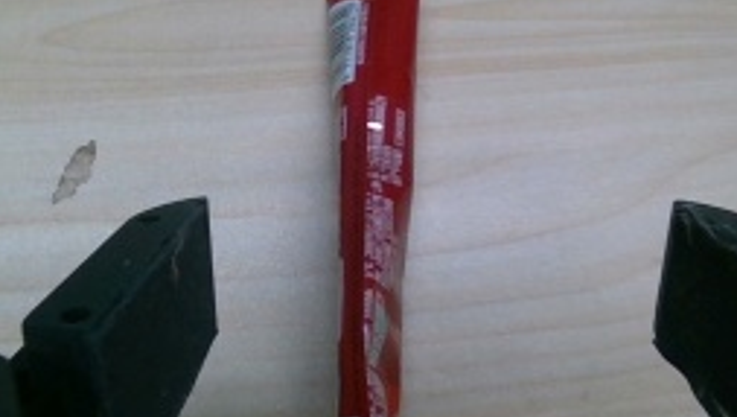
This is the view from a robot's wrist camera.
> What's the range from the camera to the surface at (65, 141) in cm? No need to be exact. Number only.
15
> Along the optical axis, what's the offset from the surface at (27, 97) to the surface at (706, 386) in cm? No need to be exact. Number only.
-7
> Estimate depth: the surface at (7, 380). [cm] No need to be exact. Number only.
6
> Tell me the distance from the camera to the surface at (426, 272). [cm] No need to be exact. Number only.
14
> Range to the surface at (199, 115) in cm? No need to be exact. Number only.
16
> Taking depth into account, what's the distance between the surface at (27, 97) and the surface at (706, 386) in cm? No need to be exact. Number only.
15
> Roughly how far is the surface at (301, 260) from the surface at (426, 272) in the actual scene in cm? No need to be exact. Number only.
3
